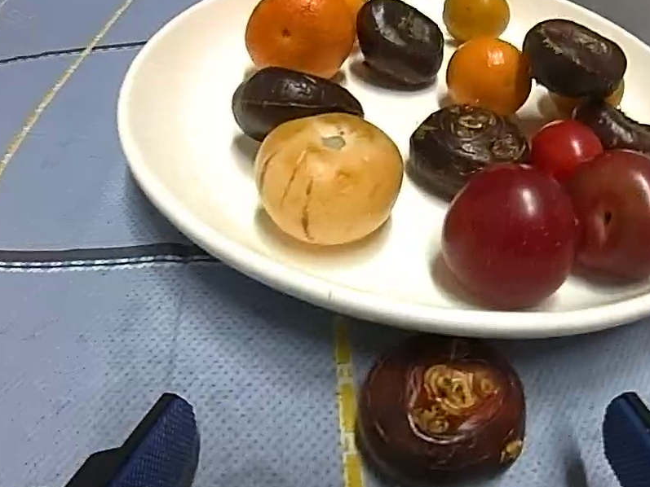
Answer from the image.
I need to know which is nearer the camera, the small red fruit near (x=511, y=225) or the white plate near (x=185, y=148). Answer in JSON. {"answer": "small red fruit"}
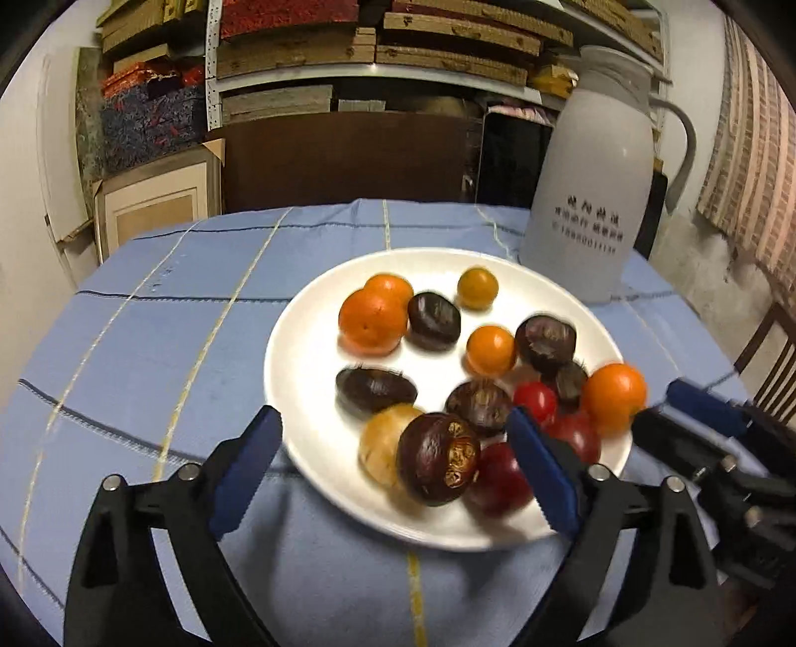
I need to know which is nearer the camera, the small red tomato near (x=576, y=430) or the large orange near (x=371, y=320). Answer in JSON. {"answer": "small red tomato"}
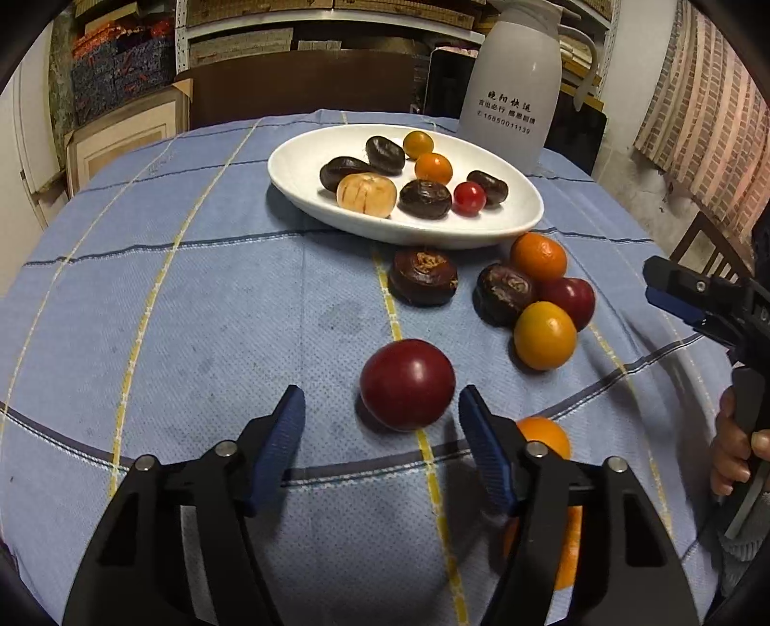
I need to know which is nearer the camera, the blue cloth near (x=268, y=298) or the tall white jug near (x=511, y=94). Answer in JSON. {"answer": "blue cloth"}
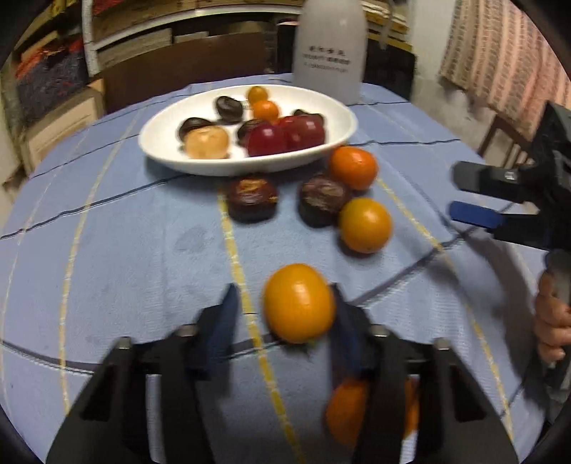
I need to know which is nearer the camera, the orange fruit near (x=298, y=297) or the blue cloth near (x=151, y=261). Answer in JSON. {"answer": "orange fruit"}
